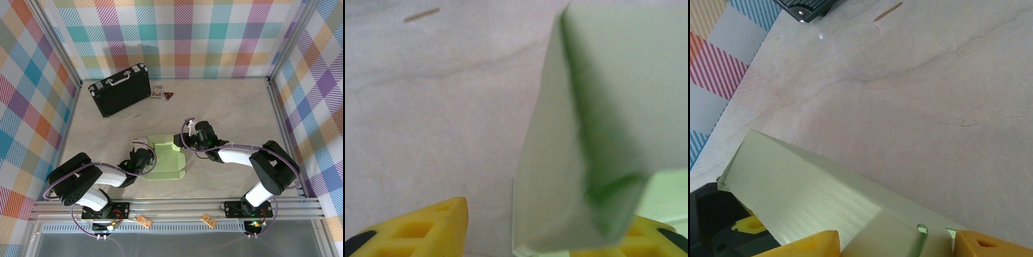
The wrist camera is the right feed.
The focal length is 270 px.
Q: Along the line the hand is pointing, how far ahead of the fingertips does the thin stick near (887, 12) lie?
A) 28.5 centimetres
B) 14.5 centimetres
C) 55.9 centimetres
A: A)
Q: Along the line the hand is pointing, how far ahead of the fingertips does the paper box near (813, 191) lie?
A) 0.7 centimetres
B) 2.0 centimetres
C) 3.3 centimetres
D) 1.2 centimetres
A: C)
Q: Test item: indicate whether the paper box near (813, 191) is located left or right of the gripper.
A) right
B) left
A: B)
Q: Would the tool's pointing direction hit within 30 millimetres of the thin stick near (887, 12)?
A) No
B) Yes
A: A)
